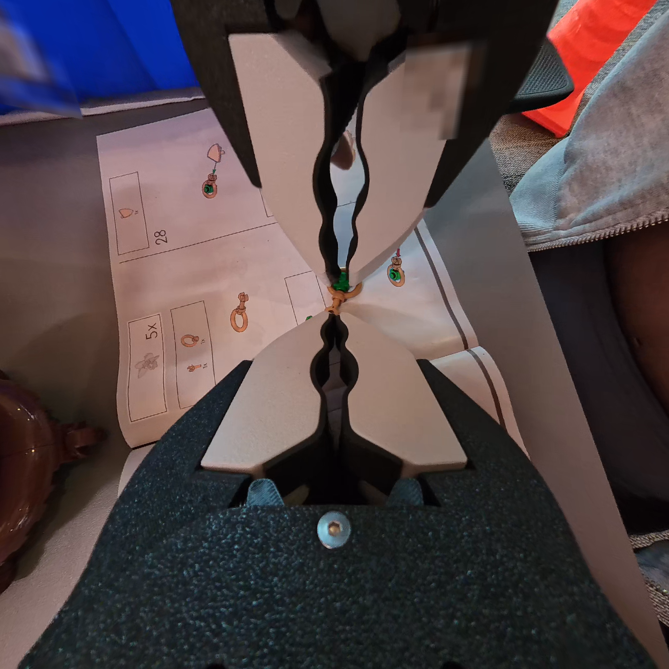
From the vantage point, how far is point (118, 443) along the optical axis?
134 mm

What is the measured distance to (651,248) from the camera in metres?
0.160

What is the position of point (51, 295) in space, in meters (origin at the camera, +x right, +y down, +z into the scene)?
(-0.154, -0.021, 0.153)

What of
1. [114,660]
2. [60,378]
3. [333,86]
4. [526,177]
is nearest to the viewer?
[114,660]

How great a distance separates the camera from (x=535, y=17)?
6.2cm

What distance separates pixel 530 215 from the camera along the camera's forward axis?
0.746ft

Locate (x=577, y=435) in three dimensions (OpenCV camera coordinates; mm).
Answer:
(116, 48, 134)

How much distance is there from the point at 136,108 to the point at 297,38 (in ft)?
0.567

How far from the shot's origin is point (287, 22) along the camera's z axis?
77mm

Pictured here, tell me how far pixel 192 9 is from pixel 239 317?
0.109m

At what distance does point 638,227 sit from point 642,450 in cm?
14.2

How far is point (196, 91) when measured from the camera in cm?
18.6

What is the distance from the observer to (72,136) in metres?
0.180

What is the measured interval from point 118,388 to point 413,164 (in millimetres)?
164

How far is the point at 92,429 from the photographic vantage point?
12.7cm

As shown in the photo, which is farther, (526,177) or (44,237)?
(526,177)

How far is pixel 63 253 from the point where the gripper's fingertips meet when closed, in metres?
0.159

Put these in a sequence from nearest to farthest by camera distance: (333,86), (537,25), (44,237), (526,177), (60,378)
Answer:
1. (537,25)
2. (333,86)
3. (60,378)
4. (44,237)
5. (526,177)

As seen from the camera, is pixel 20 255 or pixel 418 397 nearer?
pixel 418 397

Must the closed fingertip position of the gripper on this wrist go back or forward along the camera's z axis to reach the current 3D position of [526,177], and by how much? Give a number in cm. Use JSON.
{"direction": "forward", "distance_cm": 10.9}

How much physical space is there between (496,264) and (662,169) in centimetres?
9.0

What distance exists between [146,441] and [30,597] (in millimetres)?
73

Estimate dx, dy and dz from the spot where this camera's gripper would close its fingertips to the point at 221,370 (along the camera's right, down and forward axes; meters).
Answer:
(-0.057, 0.027, -0.002)

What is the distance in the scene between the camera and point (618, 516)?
125 mm

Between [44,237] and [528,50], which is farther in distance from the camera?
[44,237]

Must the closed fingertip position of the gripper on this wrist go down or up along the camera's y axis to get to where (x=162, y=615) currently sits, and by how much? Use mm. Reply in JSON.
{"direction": "down", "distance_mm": 50}

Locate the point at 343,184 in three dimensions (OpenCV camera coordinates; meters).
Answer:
(0.005, -0.091, 0.170)
